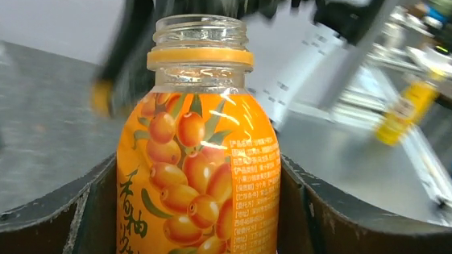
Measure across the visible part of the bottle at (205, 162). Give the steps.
Physical size ≈ 5.6 cm
Edge pixels: (117, 162), (279, 163)
Size in the image = √((279 − 117)² + (163 − 162)²) = 162 px
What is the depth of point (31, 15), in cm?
82.2
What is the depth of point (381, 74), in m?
1.168
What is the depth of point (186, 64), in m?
0.106
